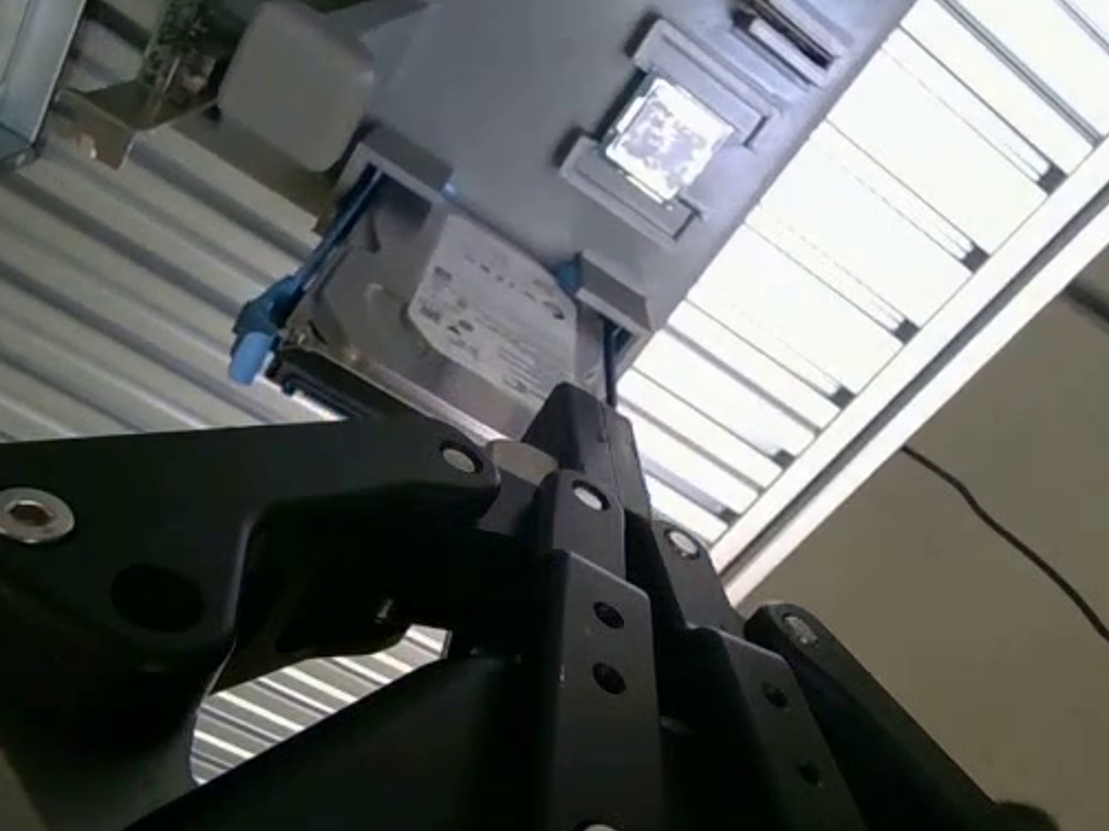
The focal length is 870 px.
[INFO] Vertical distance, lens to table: 35.3 centimeters.
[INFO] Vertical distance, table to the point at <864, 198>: 0.0 centimeters.
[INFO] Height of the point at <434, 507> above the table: 26.8 centimeters.
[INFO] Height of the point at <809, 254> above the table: 0.0 centimeters.
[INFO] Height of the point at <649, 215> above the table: 1.6 centimeters.
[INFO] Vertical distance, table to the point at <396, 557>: 27.0 centimeters.
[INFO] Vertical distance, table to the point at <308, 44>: 14.3 centimeters.
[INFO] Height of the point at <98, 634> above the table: 30.6 centimeters.
